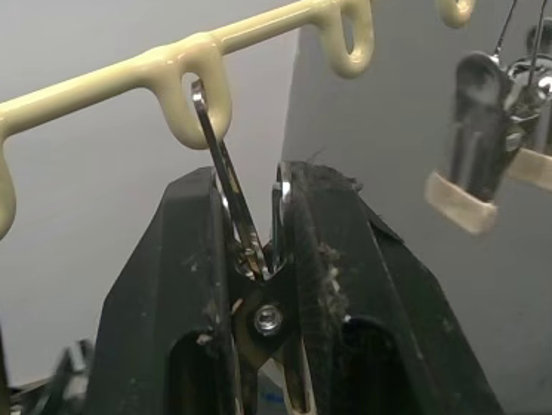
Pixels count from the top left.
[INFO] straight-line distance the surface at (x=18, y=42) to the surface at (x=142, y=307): 73.8 cm
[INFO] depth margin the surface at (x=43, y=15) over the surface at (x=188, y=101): 58.3 cm
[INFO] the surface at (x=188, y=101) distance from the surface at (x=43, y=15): 68.5 cm
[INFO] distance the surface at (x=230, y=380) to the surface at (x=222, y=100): 6.5 cm
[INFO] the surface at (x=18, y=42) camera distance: 69.9 cm
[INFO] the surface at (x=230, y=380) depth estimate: 6.9 cm
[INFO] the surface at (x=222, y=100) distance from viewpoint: 11.8 cm
